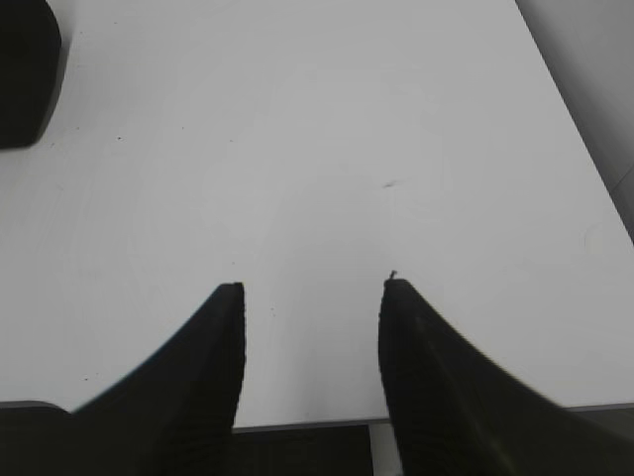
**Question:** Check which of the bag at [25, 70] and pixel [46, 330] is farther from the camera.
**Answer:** The bag at [25, 70].

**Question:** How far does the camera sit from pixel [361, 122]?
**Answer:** 395 mm.

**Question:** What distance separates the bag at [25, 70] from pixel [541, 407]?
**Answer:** 436 mm.

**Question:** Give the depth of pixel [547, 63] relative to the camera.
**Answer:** 473 mm.

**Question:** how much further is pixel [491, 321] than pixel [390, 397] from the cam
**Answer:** 201 mm.

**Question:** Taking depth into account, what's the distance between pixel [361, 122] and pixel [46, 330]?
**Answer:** 269 mm.

